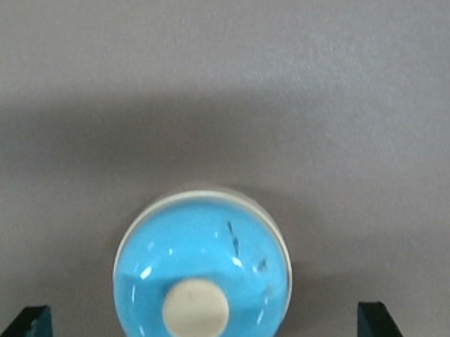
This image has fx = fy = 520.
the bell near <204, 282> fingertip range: 1.2cm
